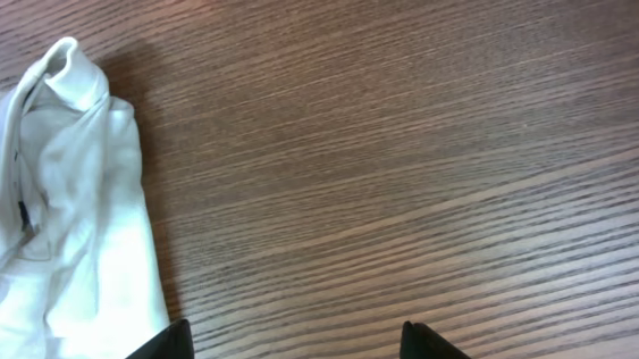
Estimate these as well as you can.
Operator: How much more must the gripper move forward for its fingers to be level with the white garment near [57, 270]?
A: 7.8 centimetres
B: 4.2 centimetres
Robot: A
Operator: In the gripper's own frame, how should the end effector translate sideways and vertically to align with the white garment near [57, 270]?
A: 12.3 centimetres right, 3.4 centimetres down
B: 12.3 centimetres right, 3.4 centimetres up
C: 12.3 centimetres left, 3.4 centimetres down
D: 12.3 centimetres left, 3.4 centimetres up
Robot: C
